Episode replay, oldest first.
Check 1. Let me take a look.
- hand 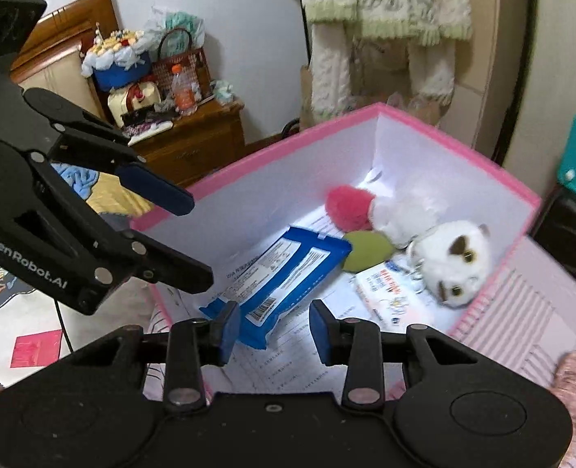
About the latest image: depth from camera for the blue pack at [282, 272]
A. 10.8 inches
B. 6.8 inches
A

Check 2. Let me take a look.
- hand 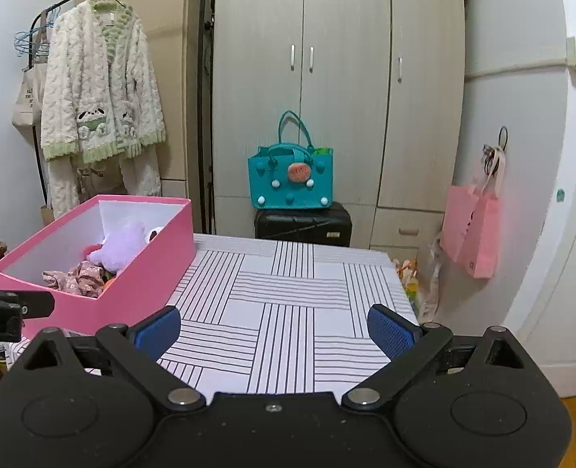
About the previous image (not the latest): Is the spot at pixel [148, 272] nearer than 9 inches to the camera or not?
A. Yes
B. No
A

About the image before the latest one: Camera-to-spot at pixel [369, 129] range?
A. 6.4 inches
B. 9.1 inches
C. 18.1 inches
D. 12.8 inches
D

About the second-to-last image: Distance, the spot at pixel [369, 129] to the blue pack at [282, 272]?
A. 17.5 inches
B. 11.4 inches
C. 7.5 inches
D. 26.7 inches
C

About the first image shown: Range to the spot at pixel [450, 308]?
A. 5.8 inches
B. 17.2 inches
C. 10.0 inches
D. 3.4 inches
C

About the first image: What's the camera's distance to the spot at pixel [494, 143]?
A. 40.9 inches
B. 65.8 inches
A

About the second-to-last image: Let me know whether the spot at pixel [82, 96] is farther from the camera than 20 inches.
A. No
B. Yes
B

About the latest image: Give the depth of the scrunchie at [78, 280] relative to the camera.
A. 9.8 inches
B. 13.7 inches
B

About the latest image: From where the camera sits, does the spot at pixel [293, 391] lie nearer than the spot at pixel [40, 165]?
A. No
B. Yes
B

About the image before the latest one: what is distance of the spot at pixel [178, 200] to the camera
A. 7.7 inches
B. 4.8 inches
A

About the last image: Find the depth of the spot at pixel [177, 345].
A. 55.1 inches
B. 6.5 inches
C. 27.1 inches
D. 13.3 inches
D

